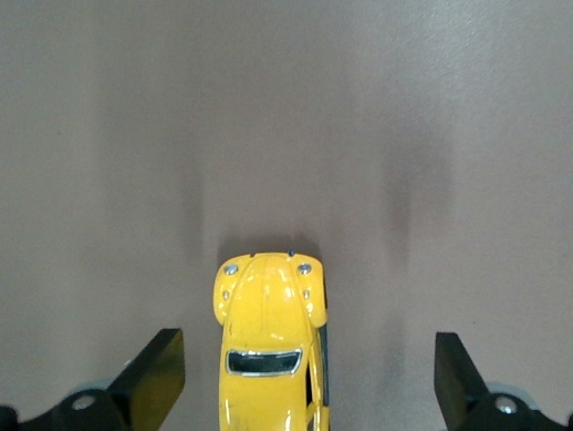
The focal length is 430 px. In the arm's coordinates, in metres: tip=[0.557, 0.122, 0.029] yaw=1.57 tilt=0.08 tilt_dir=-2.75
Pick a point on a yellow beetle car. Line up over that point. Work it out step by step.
Yellow beetle car: pixel (269, 353)
Going straight down, the gripper lands at: (314, 335)
Error right in the picture ≈ -0.016 m
Error up in the picture ≈ -0.004 m
Picture right, in the arm's axes = (cos(yaw), sin(yaw)) = (cos(1.57), sin(1.57)) = (0.001, 1.000)
Picture up, in the arm's axes = (-sin(yaw), cos(yaw)) = (-1.000, 0.001)
Move = error right × picture right + error up × picture up = -0.016 × (0.001, 1.000) + (-0.004) × (-1.000, 0.001) = (0.004, -0.016) m
New position = tip + move = (0.557, 0.122) + (0.004, -0.016) = (0.561, 0.106) m
Length of the move = √(0.004² + (-0.016)²) = 0.016 m
Lined up before moving (within 0.02 m)? 0.016 < 0.02, so yes
